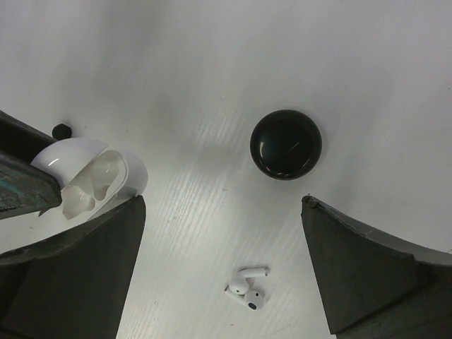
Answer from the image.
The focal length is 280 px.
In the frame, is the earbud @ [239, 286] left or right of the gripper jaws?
right

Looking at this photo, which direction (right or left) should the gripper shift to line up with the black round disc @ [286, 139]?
right

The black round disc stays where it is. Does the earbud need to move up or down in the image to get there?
up

